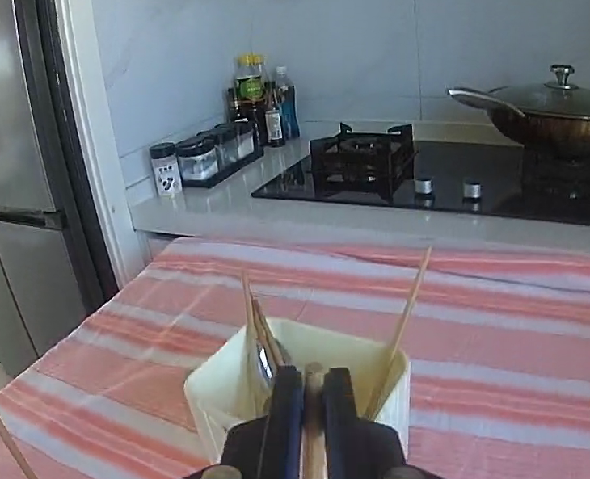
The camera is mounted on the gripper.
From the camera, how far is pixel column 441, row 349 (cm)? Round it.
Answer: I'd estimate 57 centimetres.
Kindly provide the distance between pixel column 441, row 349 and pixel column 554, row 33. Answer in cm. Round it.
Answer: 87 centimetres
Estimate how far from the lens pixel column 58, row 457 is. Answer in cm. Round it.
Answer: It's 47 centimetres away.
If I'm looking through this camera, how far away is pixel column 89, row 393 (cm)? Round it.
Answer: It's about 57 centimetres away.
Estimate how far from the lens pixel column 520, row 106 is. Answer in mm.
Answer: Approximately 768 millimetres.
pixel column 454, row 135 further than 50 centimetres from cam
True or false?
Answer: True.
